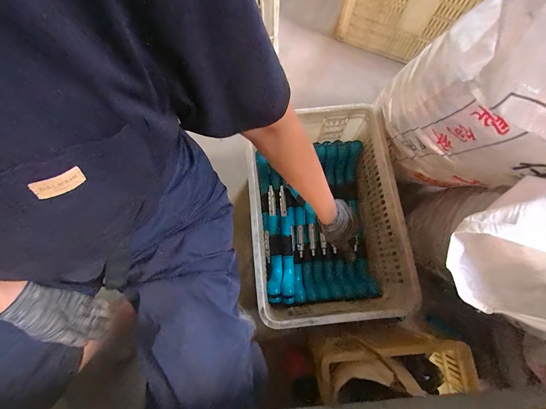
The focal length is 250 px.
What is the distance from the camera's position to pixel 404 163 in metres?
0.68

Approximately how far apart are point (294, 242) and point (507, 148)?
541 mm

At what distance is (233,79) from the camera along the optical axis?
22.1 centimetres

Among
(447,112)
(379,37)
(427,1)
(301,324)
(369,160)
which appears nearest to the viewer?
(447,112)

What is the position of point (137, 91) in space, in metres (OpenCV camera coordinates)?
(-0.096, -0.080, 0.179)

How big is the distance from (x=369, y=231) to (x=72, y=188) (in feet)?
2.47

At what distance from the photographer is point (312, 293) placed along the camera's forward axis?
0.74 m

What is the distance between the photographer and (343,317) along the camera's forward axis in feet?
1.77

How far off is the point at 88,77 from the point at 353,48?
1162 mm

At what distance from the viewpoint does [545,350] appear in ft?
1.99

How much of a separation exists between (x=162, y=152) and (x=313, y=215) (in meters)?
0.61

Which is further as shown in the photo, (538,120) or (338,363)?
(338,363)

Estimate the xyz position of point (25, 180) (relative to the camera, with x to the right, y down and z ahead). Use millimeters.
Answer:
(-163, -16, 166)

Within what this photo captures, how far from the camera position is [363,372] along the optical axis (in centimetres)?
49.8

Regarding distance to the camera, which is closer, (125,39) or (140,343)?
(125,39)

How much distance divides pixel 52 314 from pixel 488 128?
0.70m

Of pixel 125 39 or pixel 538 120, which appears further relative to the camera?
pixel 538 120

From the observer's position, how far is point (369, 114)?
0.68 m

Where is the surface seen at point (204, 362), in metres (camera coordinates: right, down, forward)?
(-0.094, 0.218, 0.346)

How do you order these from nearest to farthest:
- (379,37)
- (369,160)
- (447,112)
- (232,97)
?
(232,97) → (447,112) → (369,160) → (379,37)

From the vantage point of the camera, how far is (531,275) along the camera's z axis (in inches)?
11.74

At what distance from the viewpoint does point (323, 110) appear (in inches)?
25.78

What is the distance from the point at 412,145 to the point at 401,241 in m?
0.22
